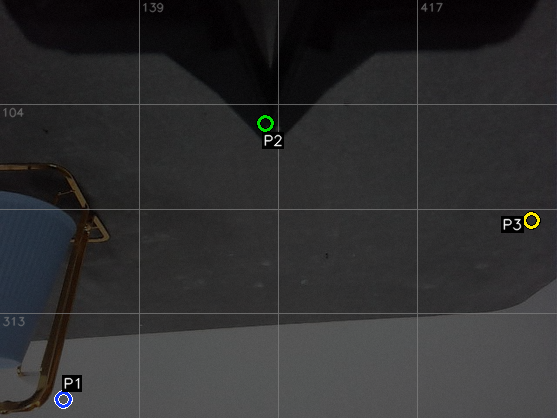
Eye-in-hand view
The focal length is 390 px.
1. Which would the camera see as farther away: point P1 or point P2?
point P1
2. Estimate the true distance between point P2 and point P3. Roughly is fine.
approx. 0.43 m
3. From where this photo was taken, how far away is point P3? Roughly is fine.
approx. 0.44 m
